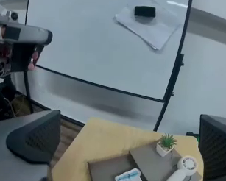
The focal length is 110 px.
- How far away from the viewer does pixel (168,151) sit? Give it in millimetres.
- Around 421 mm
- Give the range difference of pixel (77,93) relative to pixel (53,62). Give it in millimetres.
- Around 445 mm
- what is distance between pixel (132,125) and pixel (168,151)
Give it in millimetres.
- Around 800 mm
- How much extra distance from the camera does pixel (148,98) have compared with pixel (177,14)? Give it in millimetres.
- Around 270 mm
- closer one? pixel (199,26) / pixel (132,125)
- Pixel (199,26)
- how far away is pixel (77,93) from pixel (177,14)
Give it in millimetres.
- Around 1173 mm
- Length of the straight line joining pixel (148,98) and pixel (199,26)? Give it in millimetres.
- Around 711 mm
